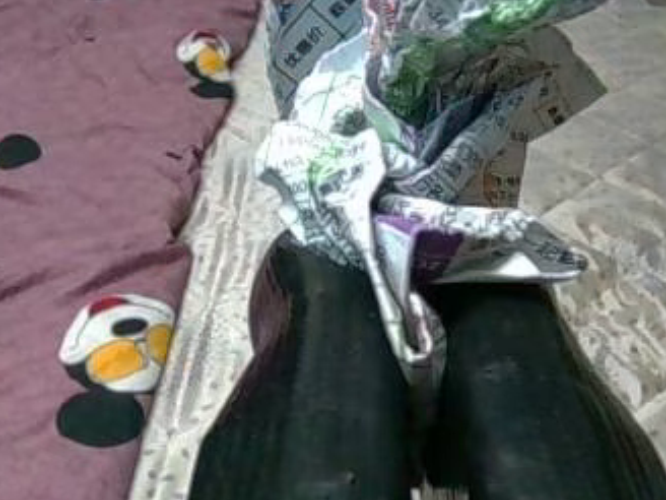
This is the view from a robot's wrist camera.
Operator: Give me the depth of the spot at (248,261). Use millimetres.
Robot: Looks like 704 mm.
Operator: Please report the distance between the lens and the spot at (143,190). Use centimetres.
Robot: Its depth is about 74.5 cm.
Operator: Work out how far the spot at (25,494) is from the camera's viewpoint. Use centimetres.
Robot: Maybe 49.8 cm.
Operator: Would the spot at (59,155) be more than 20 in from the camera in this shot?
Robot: yes
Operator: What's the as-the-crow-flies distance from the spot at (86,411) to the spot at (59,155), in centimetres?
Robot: About 33.5 cm, straight-line.
